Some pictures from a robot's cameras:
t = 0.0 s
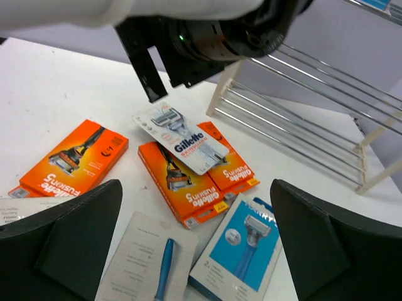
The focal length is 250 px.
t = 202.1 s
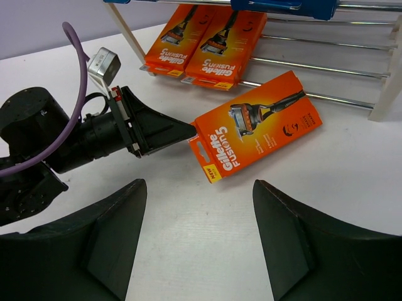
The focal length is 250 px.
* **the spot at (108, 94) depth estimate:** 32.8 centimeters
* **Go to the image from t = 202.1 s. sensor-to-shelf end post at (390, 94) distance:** 32.8 centimeters
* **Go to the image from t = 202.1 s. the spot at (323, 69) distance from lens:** 43.8 centimeters
